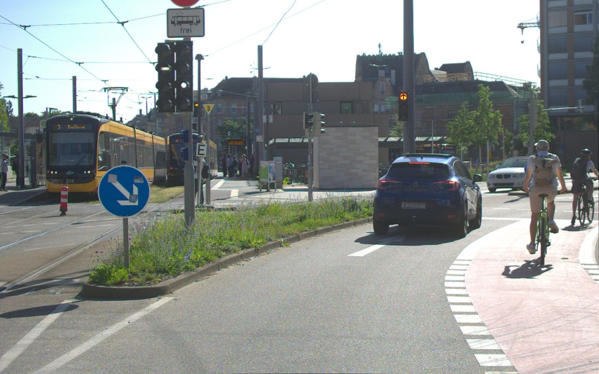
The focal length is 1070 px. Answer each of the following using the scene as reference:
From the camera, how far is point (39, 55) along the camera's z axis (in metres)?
44.4

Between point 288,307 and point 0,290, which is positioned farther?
point 0,290

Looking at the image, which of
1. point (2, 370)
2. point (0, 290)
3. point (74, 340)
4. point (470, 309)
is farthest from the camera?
point (0, 290)

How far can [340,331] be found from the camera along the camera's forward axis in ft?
31.9

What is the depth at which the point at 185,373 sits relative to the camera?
781cm

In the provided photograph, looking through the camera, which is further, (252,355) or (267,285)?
(267,285)

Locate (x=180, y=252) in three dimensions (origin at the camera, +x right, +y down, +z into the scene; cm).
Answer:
(-149, 87, 1356)

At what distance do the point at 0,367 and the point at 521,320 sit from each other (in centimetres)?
494

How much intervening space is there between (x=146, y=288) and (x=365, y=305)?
246 centimetres

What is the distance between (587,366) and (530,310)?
279 cm

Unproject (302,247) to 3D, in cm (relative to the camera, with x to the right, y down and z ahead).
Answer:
(8, 108, 1812)

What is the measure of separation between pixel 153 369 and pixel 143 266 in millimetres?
4892

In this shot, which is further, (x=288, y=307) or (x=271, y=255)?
(x=271, y=255)

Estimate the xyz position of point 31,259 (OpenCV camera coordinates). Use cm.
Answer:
(-410, 116, 1648)

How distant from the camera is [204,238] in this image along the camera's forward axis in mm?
15937

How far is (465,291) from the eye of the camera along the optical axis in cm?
1254

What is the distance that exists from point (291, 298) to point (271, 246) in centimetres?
522

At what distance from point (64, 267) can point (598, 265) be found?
7.78 m

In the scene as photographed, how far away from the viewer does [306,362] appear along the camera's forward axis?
826 cm

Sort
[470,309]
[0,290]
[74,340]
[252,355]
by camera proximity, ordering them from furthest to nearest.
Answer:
[0,290], [470,309], [74,340], [252,355]

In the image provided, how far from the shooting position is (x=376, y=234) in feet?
68.4

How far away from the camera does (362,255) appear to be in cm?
1688

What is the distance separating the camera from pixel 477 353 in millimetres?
8602
